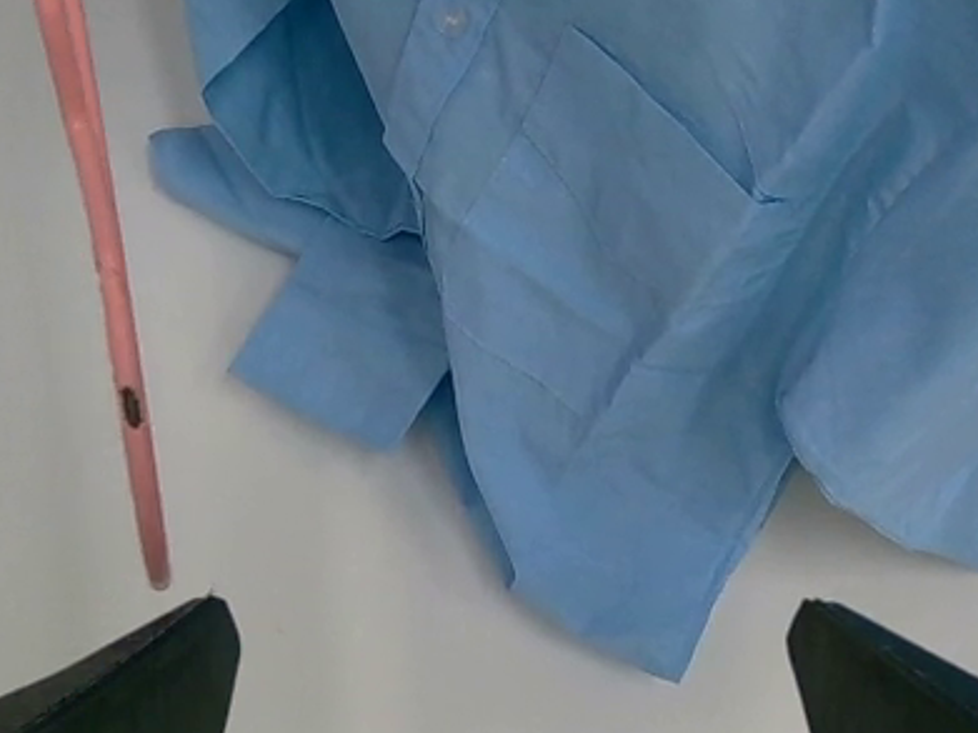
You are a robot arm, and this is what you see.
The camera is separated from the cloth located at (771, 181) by 31.9 centimetres.
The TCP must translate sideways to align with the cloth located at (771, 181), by 8.0 centimetres right.
